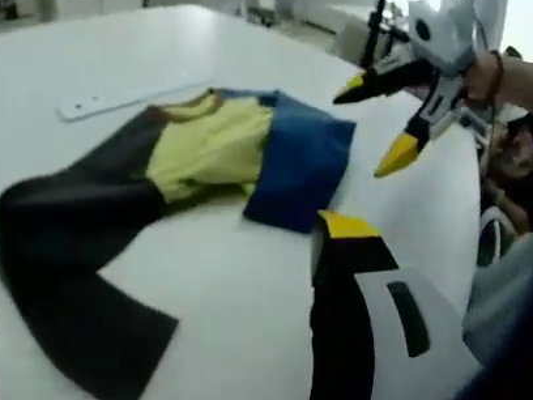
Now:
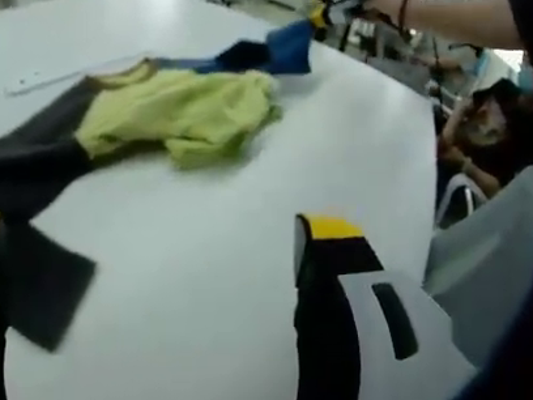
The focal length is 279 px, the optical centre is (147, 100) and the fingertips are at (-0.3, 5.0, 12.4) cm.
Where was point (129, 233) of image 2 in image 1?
[211, 288]
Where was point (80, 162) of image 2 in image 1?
[154, 207]
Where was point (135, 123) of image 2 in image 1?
[216, 167]
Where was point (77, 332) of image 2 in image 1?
[155, 391]
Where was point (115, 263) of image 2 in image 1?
[197, 323]
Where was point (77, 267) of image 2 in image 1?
[156, 324]
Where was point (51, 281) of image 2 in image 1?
[126, 339]
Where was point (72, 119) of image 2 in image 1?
[141, 155]
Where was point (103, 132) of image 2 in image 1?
[183, 176]
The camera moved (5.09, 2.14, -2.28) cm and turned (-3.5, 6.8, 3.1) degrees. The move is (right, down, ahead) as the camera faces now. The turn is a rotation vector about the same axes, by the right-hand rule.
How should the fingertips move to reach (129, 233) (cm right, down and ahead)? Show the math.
Match in image 1: (211, 288)
Lens distortion: too large to triangulate
Depth ~ 21.9 cm
Right of the camera ~ -1.5 cm
Down from the camera ~ 11.4 cm
From the fingertips = (right, down, depth) - fingertips = (-1.5, 11.4, 21.9) - (-0.3, 5.0, 12.4) = (-1.2, 6.4, 9.5) cm
Between the fingers? no
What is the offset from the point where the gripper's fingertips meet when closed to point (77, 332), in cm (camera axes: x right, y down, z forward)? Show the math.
Match in image 1: (155, 391)
Lens distortion: too large to triangulate
Depth ~ 14.1 cm
Right of the camera ~ -5.0 cm
Down from the camera ~ 16.5 cm
From the fingertips = (right, down, depth) - fingertips = (-5.0, 16.5, 14.1) - (-0.3, 5.0, 12.4) = (-4.7, 11.5, 1.7) cm
Between the fingers? no
